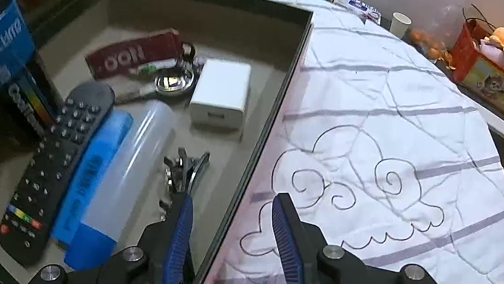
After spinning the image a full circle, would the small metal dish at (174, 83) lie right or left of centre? left
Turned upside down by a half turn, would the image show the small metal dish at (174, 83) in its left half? no
